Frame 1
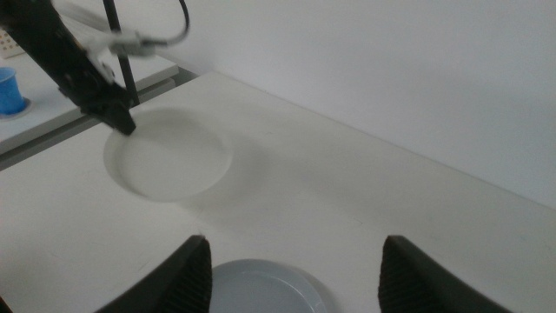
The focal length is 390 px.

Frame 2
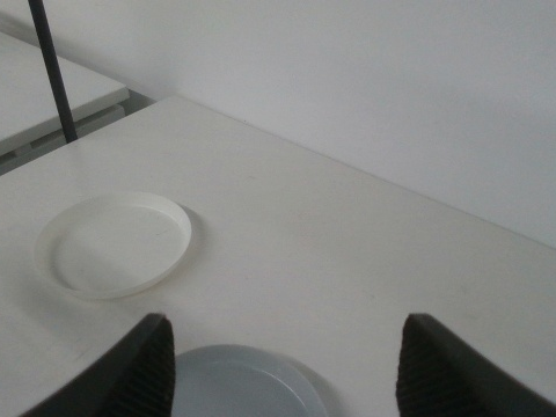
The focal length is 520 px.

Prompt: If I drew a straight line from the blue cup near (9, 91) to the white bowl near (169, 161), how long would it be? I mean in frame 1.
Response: about 0.419 metres

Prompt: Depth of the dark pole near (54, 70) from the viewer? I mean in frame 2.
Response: about 0.773 metres

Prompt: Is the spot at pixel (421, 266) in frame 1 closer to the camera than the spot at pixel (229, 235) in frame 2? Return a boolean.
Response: true

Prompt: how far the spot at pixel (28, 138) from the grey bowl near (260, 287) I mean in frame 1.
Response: about 0.588 metres

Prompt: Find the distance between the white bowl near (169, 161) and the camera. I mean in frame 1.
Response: about 0.641 metres

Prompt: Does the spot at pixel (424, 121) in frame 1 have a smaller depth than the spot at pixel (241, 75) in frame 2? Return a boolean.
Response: true

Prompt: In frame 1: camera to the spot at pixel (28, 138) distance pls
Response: about 0.782 metres

